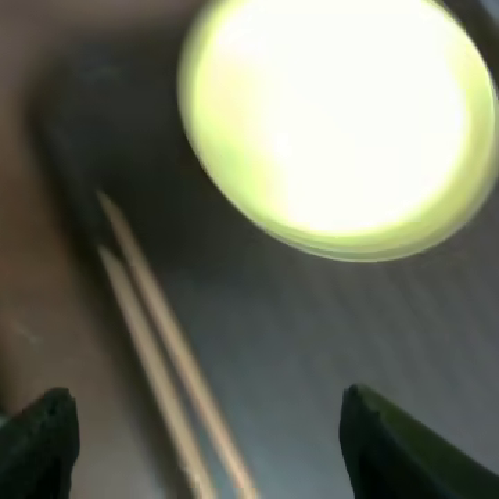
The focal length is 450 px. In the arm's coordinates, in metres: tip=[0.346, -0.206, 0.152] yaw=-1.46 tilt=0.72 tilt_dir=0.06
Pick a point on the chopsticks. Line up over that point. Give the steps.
Chopsticks: pixel (149, 345)
Where the gripper would land: (186, 385)
Gap right in the picture ≈ -0.021 m
Gap up in the picture ≈ 0.020 m
Picture right, in the arm's axes = (cos(yaw), sin(yaw)) = (cos(-1.46), sin(-1.46)) = (0.111, -0.994)
Picture up, in the arm's axes = (-sin(yaw), cos(yaw)) = (0.994, 0.111)
Move = gap right × picture right + gap up × picture up = -0.021 × (0.111, -0.994) + 0.020 × (0.994, 0.111) = (0.018, 0.023) m
New position = tip + move = (0.346, -0.206) + (0.018, 0.023) = (0.364, -0.183) m
Length of the move = √(0.018² + 0.023²) = 0.029 m
Lined up to begin with (within 0.02 m)? 0.029 ≥ 0.02, so no
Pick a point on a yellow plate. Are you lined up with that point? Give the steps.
Yellow plate: pixel (338, 125)
Where the gripper would land: (186, 385)
Gap right in the picture ≈ 0.093 m
Gap up in the picture ≈ 0.157 m
Picture right, in the arm's axes = (cos(yaw), sin(yaw)) = (cos(-1.46), sin(-1.46)) = (0.111, -0.994)
Picture up, in the arm's axes = (-sin(yaw), cos(yaw)) = (0.994, 0.111)
Move = gap right × picture right + gap up × picture up = 0.093 × (0.111, -0.994) + 0.157 × (0.994, 0.111) = (0.166, -0.075) m
New position = tip + move = (0.346, -0.206) + (0.166, -0.075) = (0.512, -0.281) m
Length of the move = √(0.166² + (-0.075)²) = 0.182 m
Lined up (within 0.02 m)? 0.182 ≥ 0.02, so no
